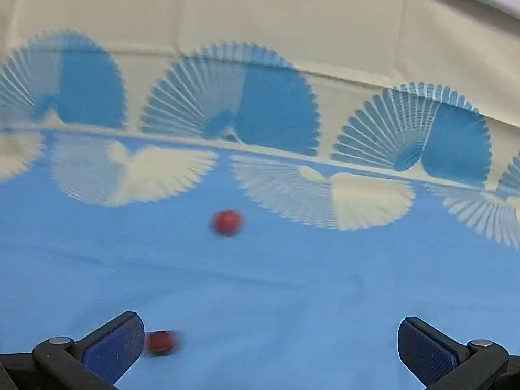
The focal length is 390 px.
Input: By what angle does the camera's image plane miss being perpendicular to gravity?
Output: 58°
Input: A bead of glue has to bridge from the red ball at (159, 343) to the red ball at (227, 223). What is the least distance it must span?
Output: 16 cm
